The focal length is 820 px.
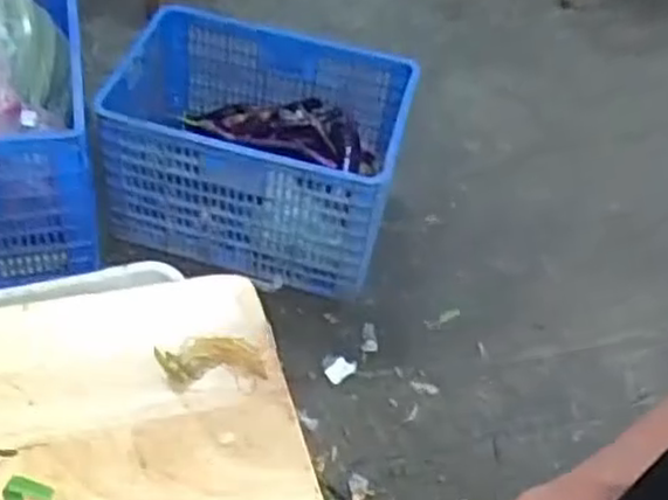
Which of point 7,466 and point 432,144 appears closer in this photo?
point 7,466

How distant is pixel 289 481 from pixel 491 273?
50.93 inches

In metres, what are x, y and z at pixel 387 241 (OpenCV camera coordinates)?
(0.119, -0.020, 1.856)

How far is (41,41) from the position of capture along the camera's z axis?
175.9 cm

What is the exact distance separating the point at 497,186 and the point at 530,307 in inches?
14.02

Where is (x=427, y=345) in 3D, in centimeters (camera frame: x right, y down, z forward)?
(19.3, 19.9, 173.6)

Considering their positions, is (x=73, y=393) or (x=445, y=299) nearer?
(x=73, y=393)

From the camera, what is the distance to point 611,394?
4.962ft

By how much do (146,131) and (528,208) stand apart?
3.122ft

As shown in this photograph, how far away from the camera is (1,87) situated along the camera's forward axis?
1.455m

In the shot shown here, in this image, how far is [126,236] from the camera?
5.747 feet

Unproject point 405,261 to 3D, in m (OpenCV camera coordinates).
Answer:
(0.158, 0.025, 1.858)

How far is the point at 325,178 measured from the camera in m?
1.524

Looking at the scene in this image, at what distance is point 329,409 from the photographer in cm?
157.7

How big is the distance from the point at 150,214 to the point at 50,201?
0.781 feet

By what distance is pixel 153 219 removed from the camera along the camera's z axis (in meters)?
1.739

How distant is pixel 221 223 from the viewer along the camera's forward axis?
1696mm

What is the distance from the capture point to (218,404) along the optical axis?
713 millimetres

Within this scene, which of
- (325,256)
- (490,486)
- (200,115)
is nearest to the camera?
(490,486)

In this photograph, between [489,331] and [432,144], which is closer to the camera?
[489,331]

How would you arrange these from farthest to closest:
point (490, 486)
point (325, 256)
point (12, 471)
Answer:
point (325, 256) > point (490, 486) > point (12, 471)

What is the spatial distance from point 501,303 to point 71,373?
127.9cm

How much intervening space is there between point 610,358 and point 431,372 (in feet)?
1.273
